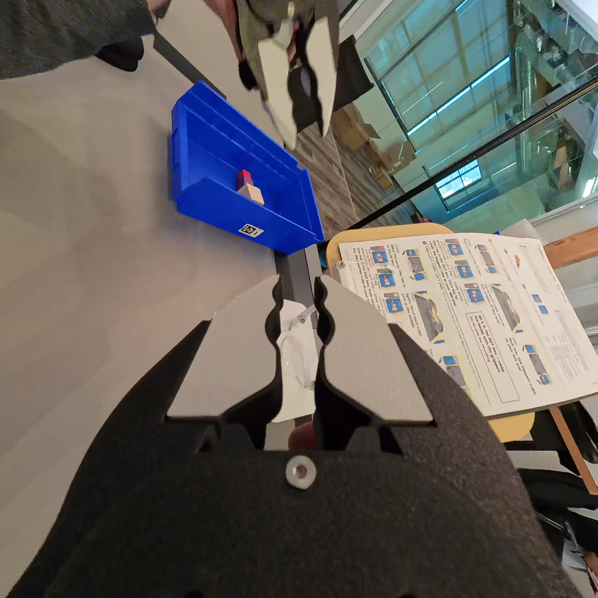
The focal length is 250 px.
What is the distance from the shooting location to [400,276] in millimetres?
399

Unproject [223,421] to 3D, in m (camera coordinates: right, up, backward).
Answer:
(-0.019, -0.030, -0.062)

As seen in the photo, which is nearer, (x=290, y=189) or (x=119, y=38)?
(x=119, y=38)

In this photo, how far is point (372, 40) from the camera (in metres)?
4.17

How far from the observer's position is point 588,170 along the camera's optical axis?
3.16 meters

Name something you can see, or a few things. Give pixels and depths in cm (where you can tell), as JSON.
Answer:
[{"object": "printed instruction sheet", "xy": [469, 307], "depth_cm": 38.5}, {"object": "larger tan cube", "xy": [255, 196]}, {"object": "blue bin", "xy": [223, 210], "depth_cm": 42.1}, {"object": "grey table", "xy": [81, 258], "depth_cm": 29.0}, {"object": "red cube", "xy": [243, 174], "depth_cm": 54.6}]

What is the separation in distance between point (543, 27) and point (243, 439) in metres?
5.60

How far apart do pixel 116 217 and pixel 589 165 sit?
16.307 feet

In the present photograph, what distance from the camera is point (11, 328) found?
230 mm

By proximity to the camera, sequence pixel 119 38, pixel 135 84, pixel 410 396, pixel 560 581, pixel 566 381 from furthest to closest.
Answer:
pixel 135 84
pixel 566 381
pixel 119 38
pixel 410 396
pixel 560 581

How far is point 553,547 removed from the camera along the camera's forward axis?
2534mm

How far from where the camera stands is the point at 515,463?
10.639ft

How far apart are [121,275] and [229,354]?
31.4cm

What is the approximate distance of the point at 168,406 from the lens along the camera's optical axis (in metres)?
0.06

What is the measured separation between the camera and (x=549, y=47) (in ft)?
11.37

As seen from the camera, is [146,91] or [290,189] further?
[290,189]

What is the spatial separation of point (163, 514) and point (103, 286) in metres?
0.33

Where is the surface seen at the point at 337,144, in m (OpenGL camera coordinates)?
(0.621, 2.522, -4.084)
